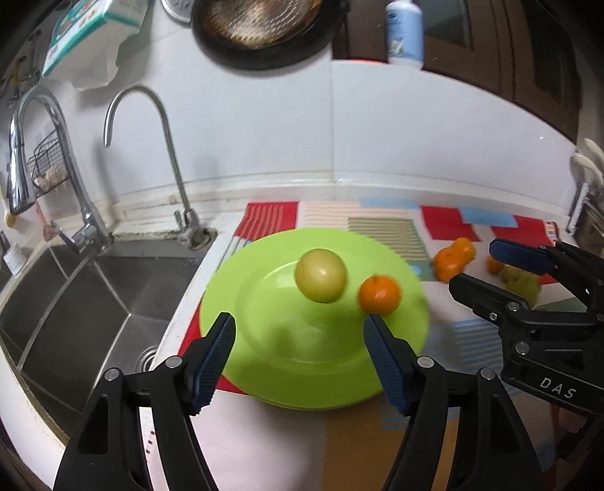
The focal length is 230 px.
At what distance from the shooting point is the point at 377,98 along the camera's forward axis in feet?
0.906

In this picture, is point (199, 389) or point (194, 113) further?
point (194, 113)

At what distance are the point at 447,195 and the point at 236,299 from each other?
0.384 m

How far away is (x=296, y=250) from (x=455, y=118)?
1.128ft

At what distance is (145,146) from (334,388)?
48.9cm

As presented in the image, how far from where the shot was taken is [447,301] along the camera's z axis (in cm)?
21.8

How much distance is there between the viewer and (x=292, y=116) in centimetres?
31.0

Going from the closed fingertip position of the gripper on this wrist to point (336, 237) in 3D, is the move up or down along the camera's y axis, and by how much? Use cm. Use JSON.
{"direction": "up", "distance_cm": 6.0}

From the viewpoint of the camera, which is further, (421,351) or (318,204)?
(318,204)

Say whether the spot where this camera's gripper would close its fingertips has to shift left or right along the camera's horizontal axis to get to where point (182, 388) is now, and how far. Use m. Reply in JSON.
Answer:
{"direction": "left", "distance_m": 0.039}

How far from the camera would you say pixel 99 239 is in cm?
36.7

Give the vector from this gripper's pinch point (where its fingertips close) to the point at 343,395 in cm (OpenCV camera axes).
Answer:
(3.2, 6.4, 1.2)

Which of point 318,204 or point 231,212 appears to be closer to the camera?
point 318,204

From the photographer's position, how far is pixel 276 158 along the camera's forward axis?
1.173 ft

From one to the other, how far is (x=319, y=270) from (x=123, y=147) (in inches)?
18.63

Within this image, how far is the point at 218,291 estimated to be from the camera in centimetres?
22.8

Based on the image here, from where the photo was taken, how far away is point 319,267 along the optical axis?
0.197 meters

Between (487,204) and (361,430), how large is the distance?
44.8 cm

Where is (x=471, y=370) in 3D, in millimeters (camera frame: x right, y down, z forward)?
(159, 105, 151)

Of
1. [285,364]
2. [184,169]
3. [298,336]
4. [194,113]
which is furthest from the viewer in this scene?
[184,169]

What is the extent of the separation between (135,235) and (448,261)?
0.537m

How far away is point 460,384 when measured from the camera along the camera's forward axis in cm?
5.7

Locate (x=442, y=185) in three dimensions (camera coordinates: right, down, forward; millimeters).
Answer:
(259, -128, 347)

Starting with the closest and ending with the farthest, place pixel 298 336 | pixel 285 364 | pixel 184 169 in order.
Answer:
1. pixel 285 364
2. pixel 298 336
3. pixel 184 169

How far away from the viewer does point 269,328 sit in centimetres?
20.8

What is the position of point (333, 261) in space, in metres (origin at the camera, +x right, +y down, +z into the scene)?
(0.030, 0.004, 0.202)

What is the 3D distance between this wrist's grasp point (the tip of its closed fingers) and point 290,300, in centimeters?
10.3
